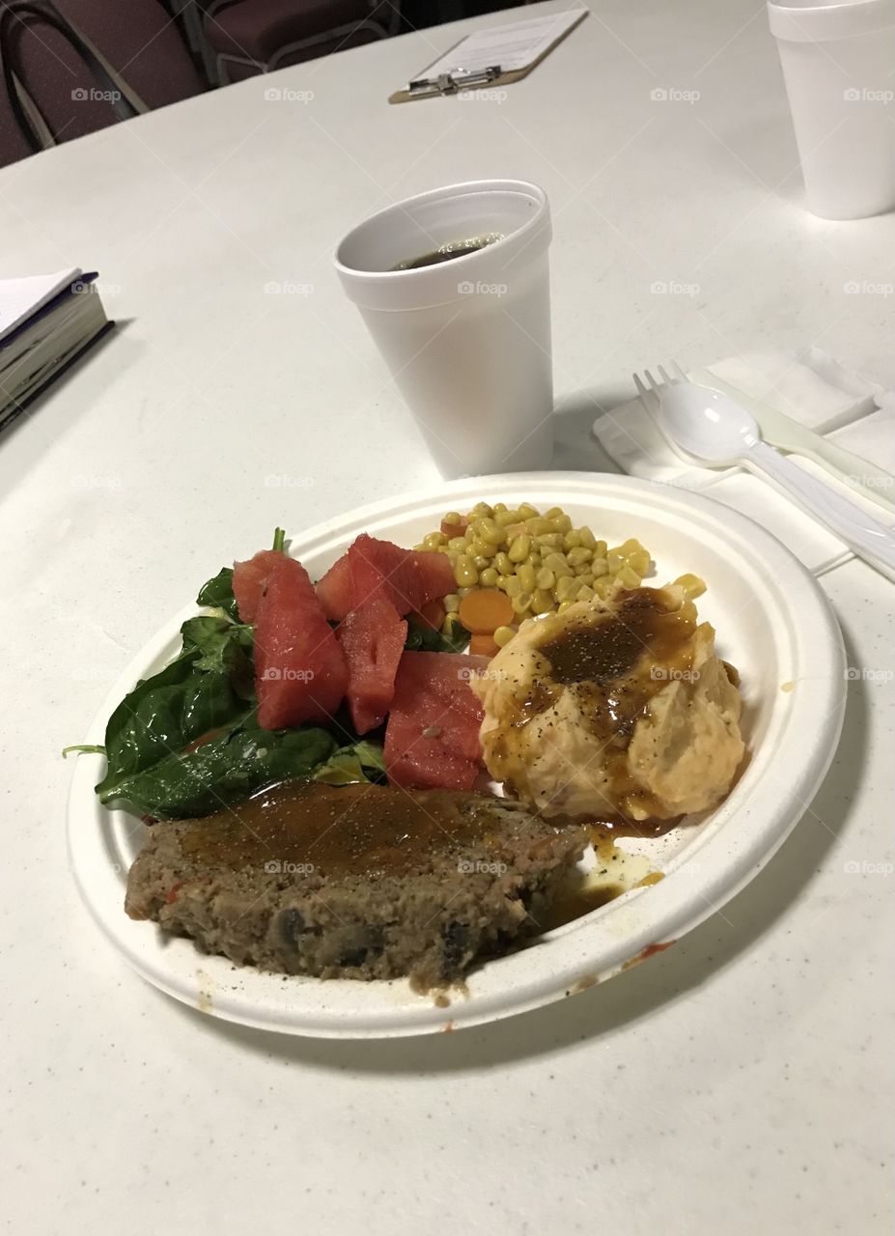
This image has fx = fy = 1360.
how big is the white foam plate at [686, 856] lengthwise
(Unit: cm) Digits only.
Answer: 23.5
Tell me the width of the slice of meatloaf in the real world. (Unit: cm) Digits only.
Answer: 5.6
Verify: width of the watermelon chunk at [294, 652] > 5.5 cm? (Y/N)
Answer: N
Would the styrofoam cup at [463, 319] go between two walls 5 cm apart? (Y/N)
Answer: N
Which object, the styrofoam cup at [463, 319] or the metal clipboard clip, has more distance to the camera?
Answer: metal clipboard clip
